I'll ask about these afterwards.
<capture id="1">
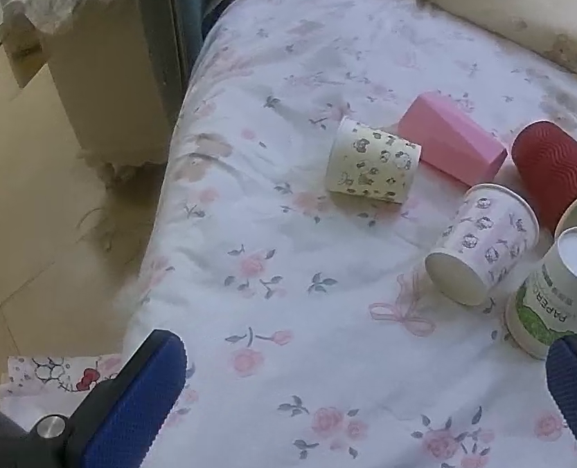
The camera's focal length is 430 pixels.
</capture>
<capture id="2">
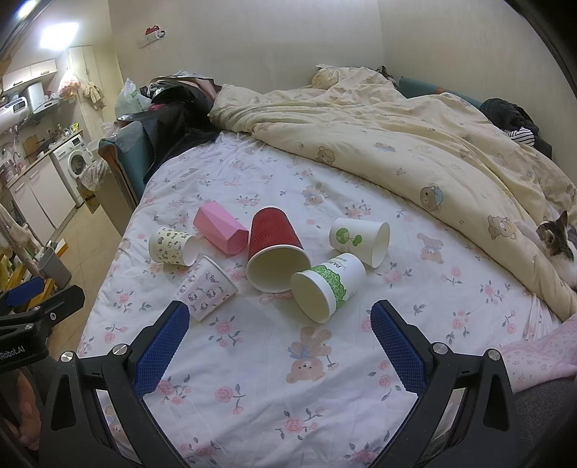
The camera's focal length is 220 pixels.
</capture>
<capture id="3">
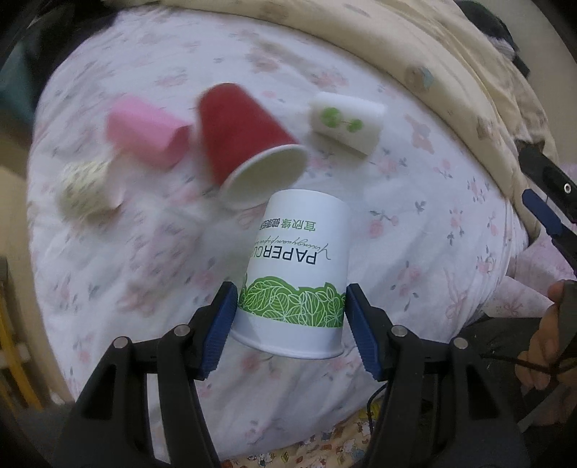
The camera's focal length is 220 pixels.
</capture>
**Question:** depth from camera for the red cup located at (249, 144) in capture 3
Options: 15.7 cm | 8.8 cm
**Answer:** 15.7 cm

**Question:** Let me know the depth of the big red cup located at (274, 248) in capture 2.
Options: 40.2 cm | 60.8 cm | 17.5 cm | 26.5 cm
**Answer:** 26.5 cm

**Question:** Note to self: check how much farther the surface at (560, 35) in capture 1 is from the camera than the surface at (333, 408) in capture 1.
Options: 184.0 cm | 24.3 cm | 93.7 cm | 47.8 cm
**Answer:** 24.3 cm

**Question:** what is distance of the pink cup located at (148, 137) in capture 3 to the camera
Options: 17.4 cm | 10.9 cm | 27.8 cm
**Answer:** 17.4 cm

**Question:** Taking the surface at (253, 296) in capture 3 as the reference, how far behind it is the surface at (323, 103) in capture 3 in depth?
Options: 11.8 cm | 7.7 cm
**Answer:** 11.8 cm

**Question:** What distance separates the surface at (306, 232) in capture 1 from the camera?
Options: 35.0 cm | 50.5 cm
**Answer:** 35.0 cm

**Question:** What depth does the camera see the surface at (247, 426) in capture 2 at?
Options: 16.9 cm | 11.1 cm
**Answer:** 16.9 cm

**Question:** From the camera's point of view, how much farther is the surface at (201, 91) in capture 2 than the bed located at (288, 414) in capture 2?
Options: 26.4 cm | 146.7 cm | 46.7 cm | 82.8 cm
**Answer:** 82.8 cm

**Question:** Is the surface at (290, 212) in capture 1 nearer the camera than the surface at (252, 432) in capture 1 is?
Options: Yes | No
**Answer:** No

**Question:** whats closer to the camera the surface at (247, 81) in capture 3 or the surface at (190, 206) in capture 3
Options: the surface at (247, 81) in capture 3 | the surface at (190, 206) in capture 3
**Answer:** the surface at (190, 206) in capture 3

